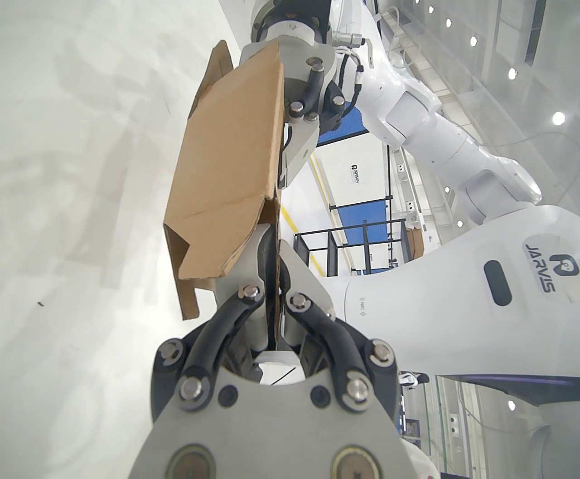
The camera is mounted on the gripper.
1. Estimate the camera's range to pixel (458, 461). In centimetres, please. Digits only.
349.1
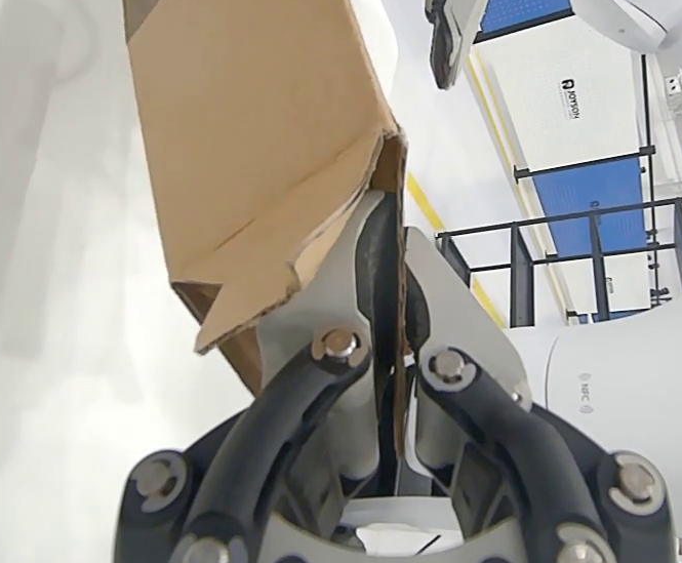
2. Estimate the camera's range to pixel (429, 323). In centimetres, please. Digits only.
9.8
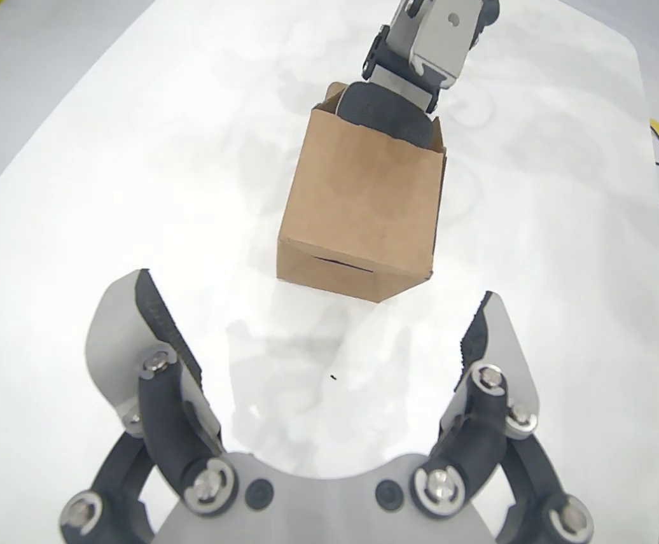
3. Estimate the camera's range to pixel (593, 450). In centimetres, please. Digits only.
21.3
